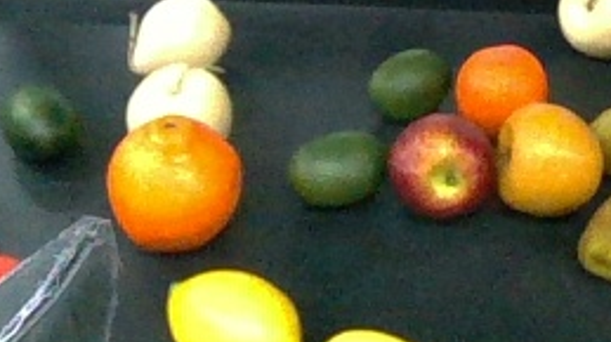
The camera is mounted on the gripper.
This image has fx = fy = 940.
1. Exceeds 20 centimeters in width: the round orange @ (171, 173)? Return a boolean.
False
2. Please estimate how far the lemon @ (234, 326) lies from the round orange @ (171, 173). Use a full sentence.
Taking depth into account, the lemon @ (234, 326) and the round orange @ (171, 173) are 13.5 centimeters apart.
